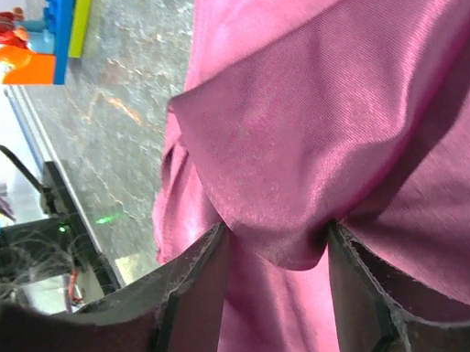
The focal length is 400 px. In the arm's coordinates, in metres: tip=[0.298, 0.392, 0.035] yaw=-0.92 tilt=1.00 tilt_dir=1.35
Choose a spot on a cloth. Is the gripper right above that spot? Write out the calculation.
Cloth: pixel (425, 103)
Where the gripper would land: (277, 231)
Error right in the image: about 0.047 m
Error up in the image: about 0.047 m
Image right, in the arm's axes = (cos(yaw), sin(yaw)) = (cos(-0.92), sin(-0.92)) = (0.606, -0.796)
Image up, in the arm's axes = (-sin(yaw), cos(yaw)) = (0.796, 0.606)
Move = error right * image right + error up * image up = 0.047 * (0.606, -0.796) + 0.047 * (0.796, 0.606) = (0.066, -0.009) m
New position = tip + move = (0.298, 0.392) + (0.066, -0.009) = (0.364, 0.383) m
Length of the move = sqrt(0.066^2 + (-0.009)^2) = 0.067 m
Lined up (within 0.02 m)? 0.067 >= 0.02, so no
